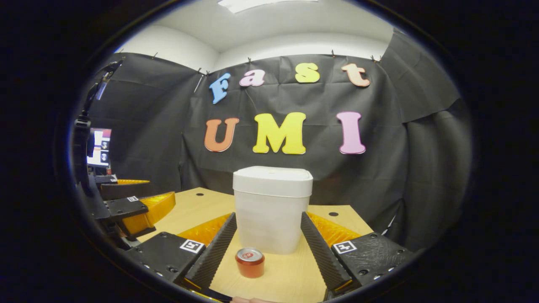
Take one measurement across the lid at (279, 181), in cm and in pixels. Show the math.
Real size: about 19.2 cm
Opposite edges: (232, 179), (312, 184)
Apparent size = sqrt((312 - 232)^2 + (184 - 179)^2) = 80 px
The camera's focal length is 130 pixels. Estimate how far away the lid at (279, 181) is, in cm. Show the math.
Depth = focal length * real size / apparent size = 130 * 19.2 / 80 = 31.2 cm
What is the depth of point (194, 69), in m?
1.081
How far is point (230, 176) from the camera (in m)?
0.924
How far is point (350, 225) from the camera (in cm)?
45.6
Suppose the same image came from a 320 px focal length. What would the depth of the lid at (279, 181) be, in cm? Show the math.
Depth = focal length * real size / apparent size = 320 * 19.2 / 80 = 76.8 cm
